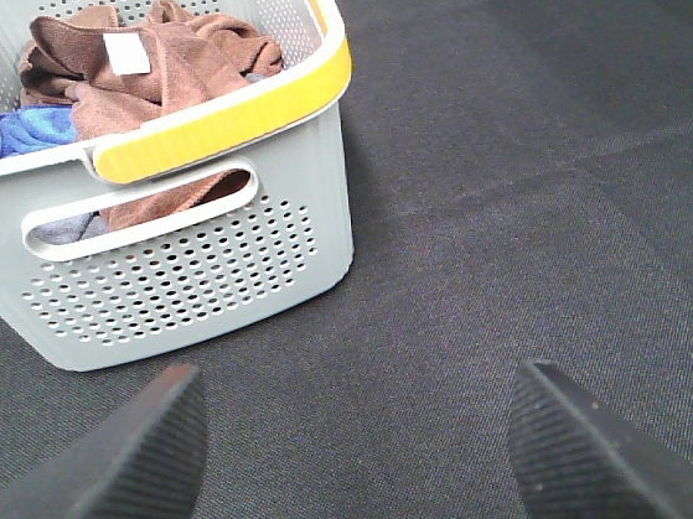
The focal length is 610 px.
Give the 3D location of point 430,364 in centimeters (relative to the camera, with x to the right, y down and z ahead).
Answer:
(5.5, 6.9, 40.3)

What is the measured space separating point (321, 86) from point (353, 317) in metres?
0.19

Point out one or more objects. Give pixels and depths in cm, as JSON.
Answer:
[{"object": "towel", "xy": [172, 63], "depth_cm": 46.2}, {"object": "grey basket", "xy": [210, 286], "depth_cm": 38.5}, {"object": "blue cloth", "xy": [30, 131], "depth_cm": 48.0}]

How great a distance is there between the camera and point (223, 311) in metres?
0.41

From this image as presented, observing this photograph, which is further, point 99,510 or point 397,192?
point 397,192

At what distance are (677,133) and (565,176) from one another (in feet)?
0.36

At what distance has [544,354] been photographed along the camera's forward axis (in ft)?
1.31

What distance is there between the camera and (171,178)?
0.30 m

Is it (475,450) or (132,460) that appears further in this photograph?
(475,450)

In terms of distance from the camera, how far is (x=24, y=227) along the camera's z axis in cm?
30.7

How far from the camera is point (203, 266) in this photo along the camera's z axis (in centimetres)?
37.0

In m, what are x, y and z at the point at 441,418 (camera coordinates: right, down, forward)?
(0.059, 0.098, 0.379)

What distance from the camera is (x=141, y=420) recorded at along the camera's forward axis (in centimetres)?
9.4

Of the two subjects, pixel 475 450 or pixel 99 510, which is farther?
pixel 475 450

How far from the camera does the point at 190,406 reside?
0.11 m

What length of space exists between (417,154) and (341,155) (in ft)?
0.61

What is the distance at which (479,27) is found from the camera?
25.95 inches

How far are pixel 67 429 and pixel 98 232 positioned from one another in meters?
0.13
